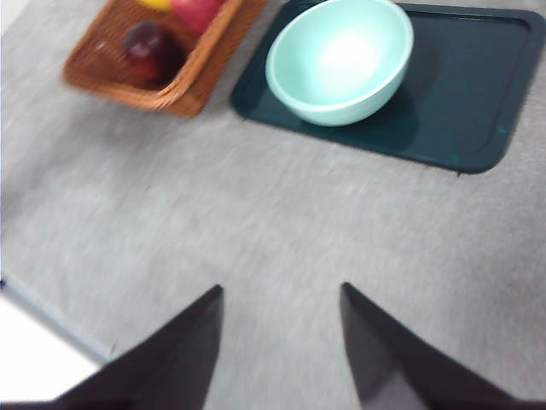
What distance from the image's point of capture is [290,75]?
0.36 meters

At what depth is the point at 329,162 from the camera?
350 mm

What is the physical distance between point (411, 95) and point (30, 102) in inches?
20.50

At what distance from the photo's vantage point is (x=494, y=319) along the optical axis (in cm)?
25.8

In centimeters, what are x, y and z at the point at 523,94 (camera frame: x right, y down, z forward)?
(19.4, -8.7, 30.8)

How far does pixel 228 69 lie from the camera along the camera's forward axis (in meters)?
0.44

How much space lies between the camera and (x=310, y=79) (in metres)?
0.38

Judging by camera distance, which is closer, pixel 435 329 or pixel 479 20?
pixel 435 329

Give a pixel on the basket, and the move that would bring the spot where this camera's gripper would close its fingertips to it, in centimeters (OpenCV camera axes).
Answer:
[192, 85], offset (-8.9, -14.9, 26.7)

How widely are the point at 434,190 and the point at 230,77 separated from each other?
25.9cm

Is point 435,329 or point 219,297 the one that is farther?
point 435,329

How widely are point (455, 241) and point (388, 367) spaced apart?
0.761ft

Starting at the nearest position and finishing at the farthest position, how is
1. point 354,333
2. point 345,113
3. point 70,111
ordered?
point 354,333
point 345,113
point 70,111

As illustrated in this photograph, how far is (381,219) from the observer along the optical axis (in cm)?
31.1

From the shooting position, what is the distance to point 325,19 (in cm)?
36.6

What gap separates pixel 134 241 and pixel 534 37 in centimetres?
40.6

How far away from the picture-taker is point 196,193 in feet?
1.26

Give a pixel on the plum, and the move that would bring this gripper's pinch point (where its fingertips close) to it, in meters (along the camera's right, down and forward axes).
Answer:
[152,47], offset (-0.139, -0.199, 0.296)

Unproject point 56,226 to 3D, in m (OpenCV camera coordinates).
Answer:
(-0.249, 0.026, 0.432)
